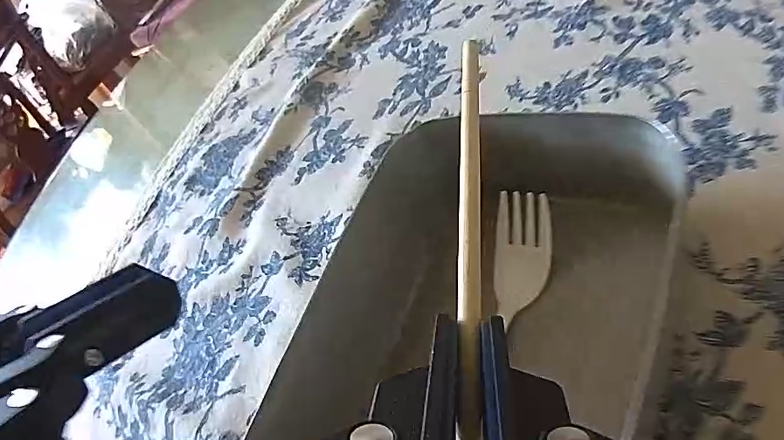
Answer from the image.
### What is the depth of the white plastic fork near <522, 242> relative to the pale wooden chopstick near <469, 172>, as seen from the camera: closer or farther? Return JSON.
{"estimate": "farther"}

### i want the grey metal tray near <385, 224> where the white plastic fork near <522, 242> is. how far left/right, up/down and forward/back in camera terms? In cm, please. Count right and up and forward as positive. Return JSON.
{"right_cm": 5.7, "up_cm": -0.7, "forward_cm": 0.0}

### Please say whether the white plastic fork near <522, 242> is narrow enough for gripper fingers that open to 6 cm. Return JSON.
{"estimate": true}

